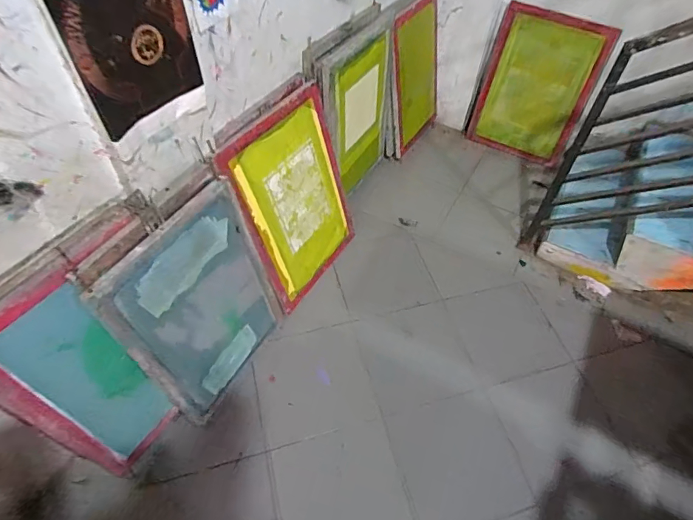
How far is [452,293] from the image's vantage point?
205.3cm

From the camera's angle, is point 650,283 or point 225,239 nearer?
point 225,239

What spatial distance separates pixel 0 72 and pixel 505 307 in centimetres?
188.5

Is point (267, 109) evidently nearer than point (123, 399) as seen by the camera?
No

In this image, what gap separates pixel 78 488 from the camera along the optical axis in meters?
1.444

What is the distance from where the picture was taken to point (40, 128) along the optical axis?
96.2 centimetres

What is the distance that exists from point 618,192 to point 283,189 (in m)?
1.688

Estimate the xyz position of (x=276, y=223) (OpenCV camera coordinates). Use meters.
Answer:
(-0.260, -0.138, 1.669)

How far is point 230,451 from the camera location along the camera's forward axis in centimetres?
154.3

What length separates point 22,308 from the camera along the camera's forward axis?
3.301ft

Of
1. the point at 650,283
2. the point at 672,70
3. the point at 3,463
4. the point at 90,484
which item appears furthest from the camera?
the point at 650,283

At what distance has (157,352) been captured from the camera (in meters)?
1.290

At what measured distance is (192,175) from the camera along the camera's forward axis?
129.8 centimetres

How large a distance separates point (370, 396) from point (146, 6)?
1.423 m

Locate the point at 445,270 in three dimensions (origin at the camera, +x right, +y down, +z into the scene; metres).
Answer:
(0.491, 0.049, 2.138)

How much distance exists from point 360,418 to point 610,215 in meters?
1.565

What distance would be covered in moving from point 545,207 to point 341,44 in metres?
1.214

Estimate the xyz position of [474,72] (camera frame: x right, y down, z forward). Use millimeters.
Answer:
(785, -1148, 2648)

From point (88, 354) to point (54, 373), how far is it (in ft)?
0.258

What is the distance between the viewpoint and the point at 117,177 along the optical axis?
1.155 metres

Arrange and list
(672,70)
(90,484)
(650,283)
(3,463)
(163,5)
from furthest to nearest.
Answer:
(650,283) > (672,70) > (90,484) > (3,463) > (163,5)

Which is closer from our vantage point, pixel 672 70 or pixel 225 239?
pixel 225 239

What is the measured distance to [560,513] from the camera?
139.2 cm
